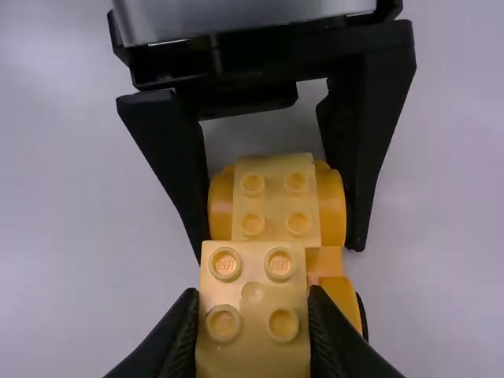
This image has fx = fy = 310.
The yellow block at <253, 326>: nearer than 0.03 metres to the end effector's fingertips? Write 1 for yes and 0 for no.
1
